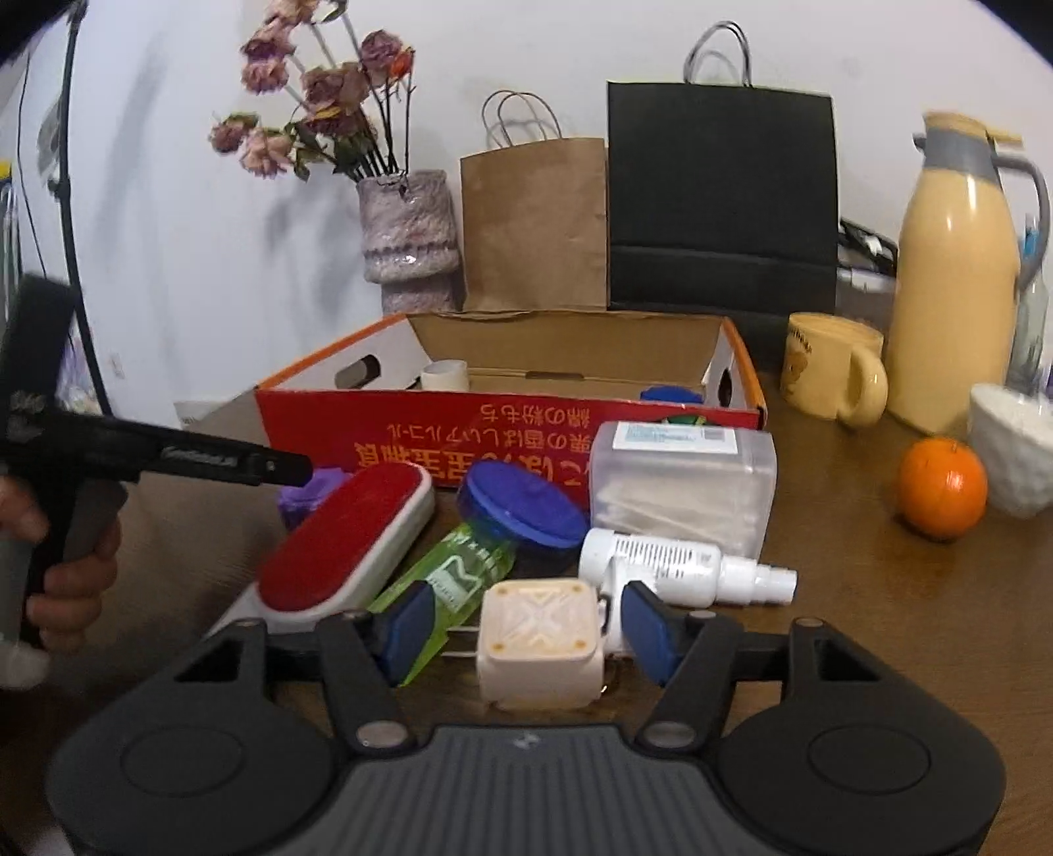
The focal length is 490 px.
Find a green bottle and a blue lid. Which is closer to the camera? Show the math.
Green bottle: pixel (459, 569), depth ≈ 19.7 cm
Blue lid: pixel (524, 504), depth ≈ 22.6 cm
Compare the depths: 19.7 < 22.6
Closer: green bottle
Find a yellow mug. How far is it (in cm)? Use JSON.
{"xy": [835, 376], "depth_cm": 35.2}
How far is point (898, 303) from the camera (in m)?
0.34
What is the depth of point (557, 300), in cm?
56.6
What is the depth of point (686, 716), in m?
0.06
